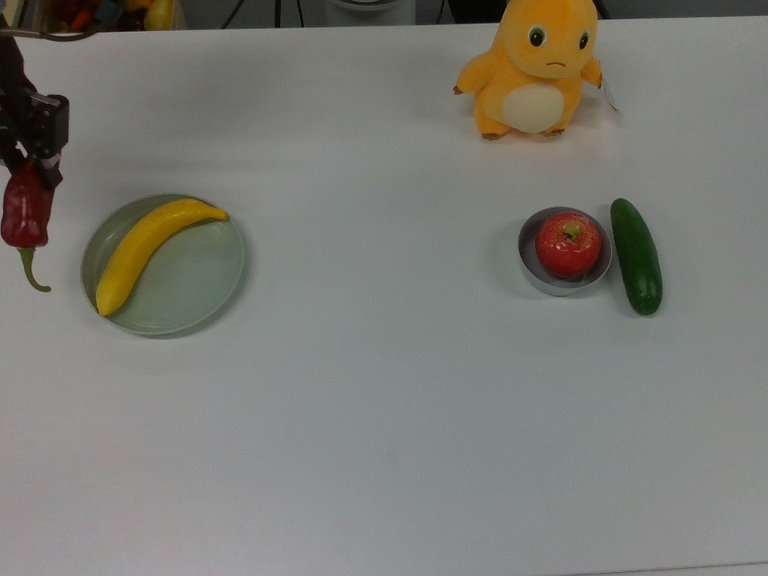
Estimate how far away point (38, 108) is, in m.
0.684
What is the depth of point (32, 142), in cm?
70.7
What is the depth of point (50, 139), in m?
0.699
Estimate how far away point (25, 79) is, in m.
0.672
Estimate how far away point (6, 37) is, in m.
0.648
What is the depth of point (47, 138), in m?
0.699
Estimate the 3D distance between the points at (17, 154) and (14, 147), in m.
0.007
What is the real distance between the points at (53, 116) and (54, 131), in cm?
1.8
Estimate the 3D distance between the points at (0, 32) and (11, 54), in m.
0.020
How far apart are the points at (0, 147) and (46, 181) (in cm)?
5.1
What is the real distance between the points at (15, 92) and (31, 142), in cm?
5.6
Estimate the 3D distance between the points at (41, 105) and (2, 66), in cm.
4.6
